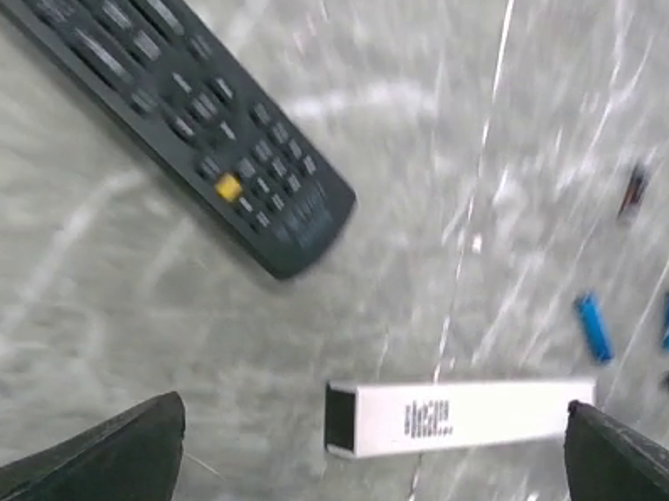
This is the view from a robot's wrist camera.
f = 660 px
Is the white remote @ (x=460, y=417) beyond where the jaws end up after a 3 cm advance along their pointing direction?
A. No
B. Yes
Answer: B
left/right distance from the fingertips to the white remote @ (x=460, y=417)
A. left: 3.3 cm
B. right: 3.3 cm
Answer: B
